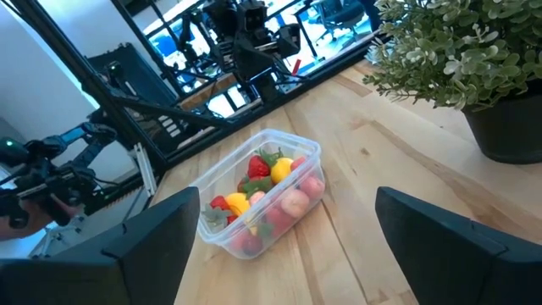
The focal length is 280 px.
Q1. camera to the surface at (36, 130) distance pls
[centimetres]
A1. That's 333.1 centimetres.

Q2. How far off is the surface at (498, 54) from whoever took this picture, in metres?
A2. 0.171 metres, roughly.

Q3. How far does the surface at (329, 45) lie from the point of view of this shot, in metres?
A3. 3.550 metres.

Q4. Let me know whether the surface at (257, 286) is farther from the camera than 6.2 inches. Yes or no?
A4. Yes

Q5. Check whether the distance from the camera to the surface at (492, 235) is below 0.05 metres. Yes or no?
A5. No

